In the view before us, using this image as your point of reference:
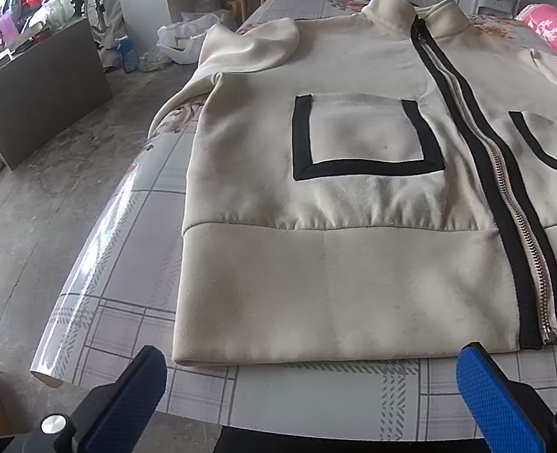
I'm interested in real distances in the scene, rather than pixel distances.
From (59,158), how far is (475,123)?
1.33 metres

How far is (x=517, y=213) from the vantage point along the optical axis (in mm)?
216

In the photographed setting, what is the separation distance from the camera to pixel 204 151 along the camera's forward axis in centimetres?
27.3

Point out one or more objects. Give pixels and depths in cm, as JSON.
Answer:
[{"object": "dark cabinet", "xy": [37, 86], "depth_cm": 109.8}, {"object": "grey checked cover", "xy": [339, 398], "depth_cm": 16.8}, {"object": "cream jacket", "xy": [368, 239], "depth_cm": 21.6}]

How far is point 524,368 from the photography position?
16.2cm

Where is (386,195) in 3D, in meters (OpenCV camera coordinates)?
(0.070, -0.021, 0.230)

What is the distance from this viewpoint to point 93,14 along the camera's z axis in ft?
5.29

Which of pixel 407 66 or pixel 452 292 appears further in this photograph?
pixel 407 66

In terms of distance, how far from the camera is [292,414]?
166mm

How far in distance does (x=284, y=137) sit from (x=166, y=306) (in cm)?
16.2

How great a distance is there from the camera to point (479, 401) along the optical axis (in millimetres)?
83

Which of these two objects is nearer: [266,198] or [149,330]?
[149,330]

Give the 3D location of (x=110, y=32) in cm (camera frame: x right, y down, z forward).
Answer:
(-88.7, -101.0, 155.0)

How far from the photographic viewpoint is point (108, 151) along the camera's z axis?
1.15 metres

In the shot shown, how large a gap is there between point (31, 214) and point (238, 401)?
1156 mm

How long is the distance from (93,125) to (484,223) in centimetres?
143.8

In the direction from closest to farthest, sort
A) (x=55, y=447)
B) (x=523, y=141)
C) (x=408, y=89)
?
(x=55, y=447), (x=523, y=141), (x=408, y=89)

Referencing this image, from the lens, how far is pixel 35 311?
2.519 feet
